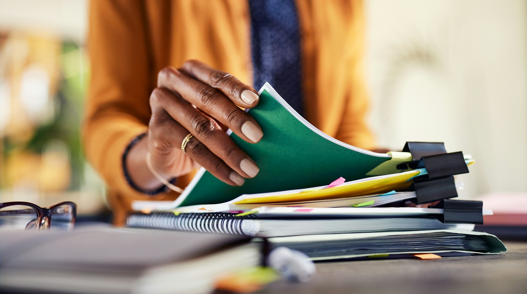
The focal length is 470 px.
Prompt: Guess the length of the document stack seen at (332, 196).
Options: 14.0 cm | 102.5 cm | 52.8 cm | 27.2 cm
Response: 27.2 cm

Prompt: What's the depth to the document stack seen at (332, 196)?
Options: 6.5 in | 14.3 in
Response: 14.3 in

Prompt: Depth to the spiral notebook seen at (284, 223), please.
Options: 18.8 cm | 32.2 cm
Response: 32.2 cm

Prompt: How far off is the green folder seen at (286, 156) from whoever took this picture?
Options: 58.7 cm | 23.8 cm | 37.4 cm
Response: 37.4 cm

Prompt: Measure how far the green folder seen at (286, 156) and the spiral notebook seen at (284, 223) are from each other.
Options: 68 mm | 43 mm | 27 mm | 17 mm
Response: 68 mm

